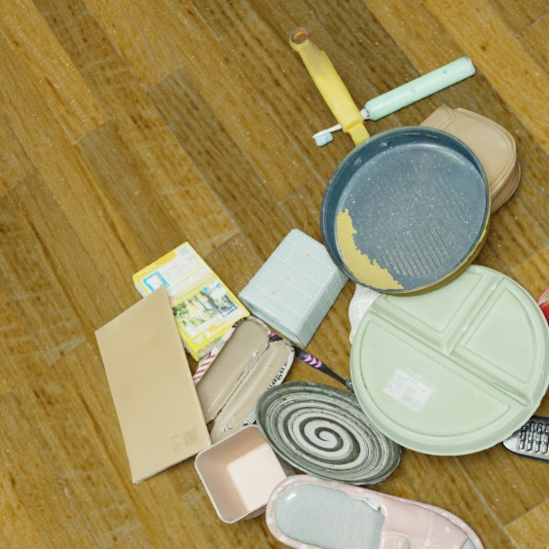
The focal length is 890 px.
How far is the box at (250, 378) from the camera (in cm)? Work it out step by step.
Edge pixels: (286, 340), (212, 442)
Actual span across the view: about 15.6 cm
Apparent span = sqrt((286 - 212)^2 + (442 - 340)^2) = 126 px
Depth = focal length * actual span / apparent span = 890 * 15.6 / 126 = 110.2 cm
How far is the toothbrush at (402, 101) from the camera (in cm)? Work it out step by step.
Edge pixels: (313, 138), (472, 63)
Actual span across the view: about 22.8 cm
Apparent span = sqrt((472 - 313)^2 + (138 - 63)^2) = 176 px
Depth = focal length * actual span / apparent span = 890 * 22.8 / 176 = 115.3 cm
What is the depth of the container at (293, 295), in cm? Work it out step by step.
Edge pixels: (325, 247), (268, 325)
Actual span across the view: about 11.9 cm
Apparent span = sqrt((325 - 268)^2 + (325 - 247)^2) = 97 px
Depth = focal length * actual span / apparent span = 890 * 11.9 / 97 = 109.2 cm
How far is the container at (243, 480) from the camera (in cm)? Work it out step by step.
Edge pixels: (215, 510), (292, 469)
Actual span across the view: about 10.4 cm
Apparent span = sqrt((292 - 215)^2 + (510 - 469)^2) = 87 px
Depth = focal length * actual span / apparent span = 890 * 10.4 / 87 = 106.4 cm
